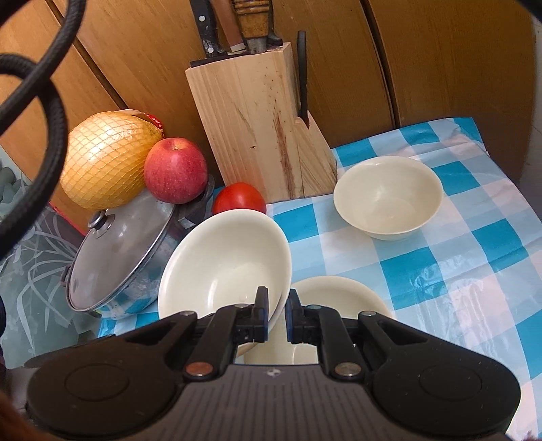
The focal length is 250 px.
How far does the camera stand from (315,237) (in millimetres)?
295

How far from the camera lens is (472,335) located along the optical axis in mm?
153

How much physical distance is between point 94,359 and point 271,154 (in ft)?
0.944

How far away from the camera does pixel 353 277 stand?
24.2 cm

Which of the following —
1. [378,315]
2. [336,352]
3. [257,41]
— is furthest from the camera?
[257,41]

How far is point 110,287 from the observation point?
10.02 inches

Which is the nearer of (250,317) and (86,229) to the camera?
(250,317)

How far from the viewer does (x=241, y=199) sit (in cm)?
30.9

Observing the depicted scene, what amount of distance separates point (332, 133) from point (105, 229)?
14.95 inches

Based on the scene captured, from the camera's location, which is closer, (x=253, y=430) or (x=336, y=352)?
(x=253, y=430)

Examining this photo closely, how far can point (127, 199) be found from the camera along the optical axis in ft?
1.044

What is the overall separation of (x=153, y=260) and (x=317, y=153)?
0.235 meters

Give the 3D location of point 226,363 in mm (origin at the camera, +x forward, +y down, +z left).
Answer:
(62, 35, 13)

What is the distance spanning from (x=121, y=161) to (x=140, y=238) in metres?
0.102

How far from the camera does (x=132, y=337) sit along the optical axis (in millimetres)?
68

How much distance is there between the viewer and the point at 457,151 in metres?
0.283

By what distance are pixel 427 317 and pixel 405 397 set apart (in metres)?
0.182

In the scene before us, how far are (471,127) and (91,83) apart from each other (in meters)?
0.641

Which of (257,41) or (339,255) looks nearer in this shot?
(257,41)

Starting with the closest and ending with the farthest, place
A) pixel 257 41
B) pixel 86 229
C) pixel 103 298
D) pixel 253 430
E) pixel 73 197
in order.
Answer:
pixel 253 430 < pixel 257 41 < pixel 103 298 < pixel 73 197 < pixel 86 229

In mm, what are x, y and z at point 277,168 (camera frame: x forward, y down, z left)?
(316, -86, -5)

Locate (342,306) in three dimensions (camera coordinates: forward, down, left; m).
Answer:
(0.193, 0.057, -0.056)

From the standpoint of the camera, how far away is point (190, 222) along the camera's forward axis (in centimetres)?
32.3
